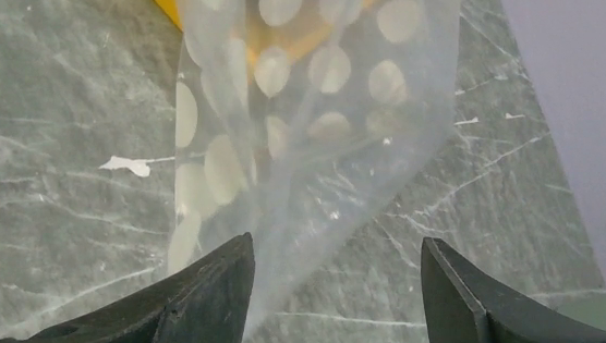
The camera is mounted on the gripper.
ok so point 588,87 and point 19,69, which one is further away from the camera in this shot Answer: point 588,87
Check if point 74,256 is closer to camera than point 532,10. Answer: yes
Is the separation between point 555,293 and the camera under 30cm? Answer: no
Is point 97,327 at less than 20cm from the camera? Answer: yes
distance from camera to point 190,337? Answer in centimetres. Just the number. Answer: 9.3
I'd like to know the distance between point 190,337 and point 19,69. Answer in centimetres. Just the number. Answer: 32.3
I need the actual distance from point 532,10 to point 97,327, not the on-screen one. Answer in centimetres. Just the number. Answer: 74.9
